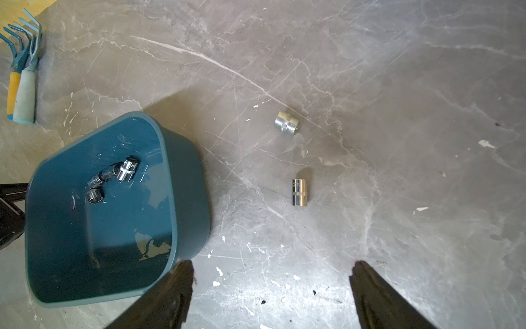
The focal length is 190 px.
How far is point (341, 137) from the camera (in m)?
0.19
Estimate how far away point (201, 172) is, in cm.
22.9
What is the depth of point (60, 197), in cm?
26.4
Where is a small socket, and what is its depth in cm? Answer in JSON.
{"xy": [285, 122], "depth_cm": 19.0}
